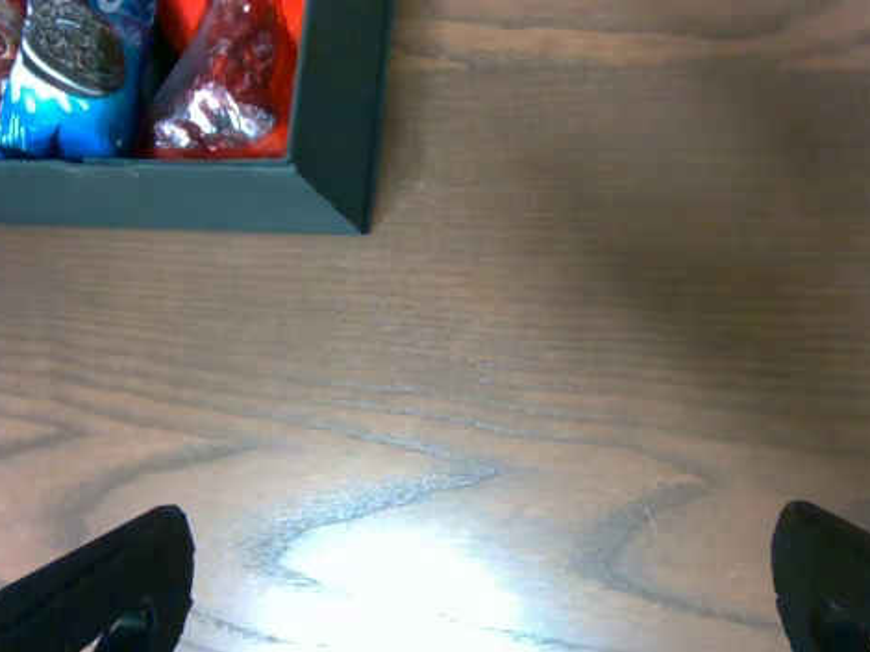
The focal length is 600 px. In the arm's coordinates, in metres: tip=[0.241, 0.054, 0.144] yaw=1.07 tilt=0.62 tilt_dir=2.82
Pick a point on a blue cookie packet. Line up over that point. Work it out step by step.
Blue cookie packet: at (69, 95)
Spot straight below the gripper: (523, 482)
Error right in the picture ≈ -0.160 m
Error up in the picture ≈ 0.140 m
Picture right, in the arm's axes = (cos(yaw), sin(yaw)) = (cos(1.07), sin(1.07)) = (0.480, 0.877)
Picture up, in the arm's axes = (-sin(yaw), cos(yaw)) = (-0.877, 0.480)
Move = error right × picture right + error up × picture up = -0.160 × (0.480, 0.877) + 0.140 × (-0.877, 0.480) = (-0.200, -0.073) m
Goal = tip + move = (0.241, 0.054) + (-0.200, -0.073) = (0.041, -0.019) m
Distance to move = √((-0.200)² + (-0.073)²) = 0.213 m
Lined up before moving (within 0.02 m)? 0.213 ≥ 0.02, so no
